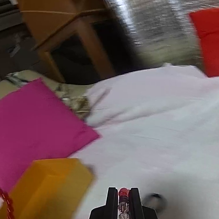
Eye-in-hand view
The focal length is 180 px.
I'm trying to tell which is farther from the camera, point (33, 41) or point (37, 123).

point (33, 41)

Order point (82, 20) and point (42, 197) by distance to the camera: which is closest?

point (42, 197)

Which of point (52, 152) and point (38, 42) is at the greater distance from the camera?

point (38, 42)

